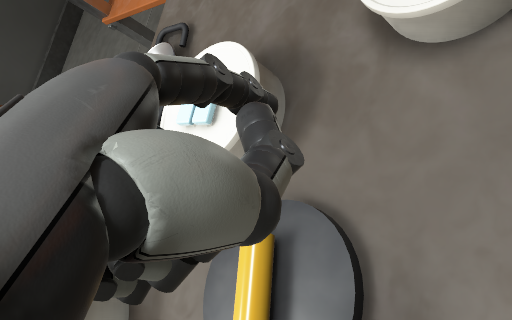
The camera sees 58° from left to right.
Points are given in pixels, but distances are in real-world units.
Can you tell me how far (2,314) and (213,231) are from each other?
42mm

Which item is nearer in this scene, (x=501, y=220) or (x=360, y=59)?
(x=501, y=220)

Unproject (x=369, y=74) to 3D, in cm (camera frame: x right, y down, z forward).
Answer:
(11.1, -8.4, 45.2)

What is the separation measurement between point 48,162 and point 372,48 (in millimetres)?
432

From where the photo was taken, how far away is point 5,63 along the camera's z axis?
2963 millimetres

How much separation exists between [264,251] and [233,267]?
0.063m

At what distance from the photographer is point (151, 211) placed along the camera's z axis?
0.078 m

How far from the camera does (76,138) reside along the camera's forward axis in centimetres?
7.6

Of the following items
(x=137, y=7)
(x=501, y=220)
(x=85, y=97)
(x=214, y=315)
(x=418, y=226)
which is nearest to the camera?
(x=85, y=97)

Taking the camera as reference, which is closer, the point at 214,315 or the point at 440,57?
the point at 440,57

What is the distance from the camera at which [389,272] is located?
37.2 centimetres

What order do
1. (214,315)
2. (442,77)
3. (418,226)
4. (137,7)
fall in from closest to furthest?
(418,226)
(442,77)
(214,315)
(137,7)

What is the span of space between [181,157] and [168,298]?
49.5 cm

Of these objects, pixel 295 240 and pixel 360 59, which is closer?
pixel 295 240

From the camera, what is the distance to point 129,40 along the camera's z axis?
8.465 feet

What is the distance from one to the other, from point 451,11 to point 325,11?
0.182 meters

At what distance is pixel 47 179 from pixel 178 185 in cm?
2.2

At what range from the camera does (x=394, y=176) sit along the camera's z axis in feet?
1.303

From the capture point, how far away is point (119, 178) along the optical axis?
7.7 cm

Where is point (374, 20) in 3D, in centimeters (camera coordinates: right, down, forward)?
(12.1, -14.2, 47.0)

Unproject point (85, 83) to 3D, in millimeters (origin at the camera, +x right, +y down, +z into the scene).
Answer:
(-33, -15, 91)

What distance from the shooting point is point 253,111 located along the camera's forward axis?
14.4 cm

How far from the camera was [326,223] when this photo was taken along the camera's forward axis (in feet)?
1.347
